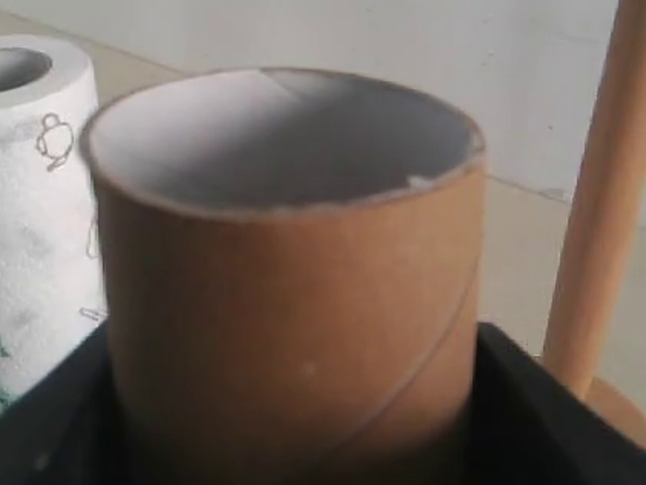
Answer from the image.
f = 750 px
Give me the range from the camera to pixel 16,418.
~0.09 metres
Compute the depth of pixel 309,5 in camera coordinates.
~0.70 metres
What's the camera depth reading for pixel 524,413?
~0.09 metres
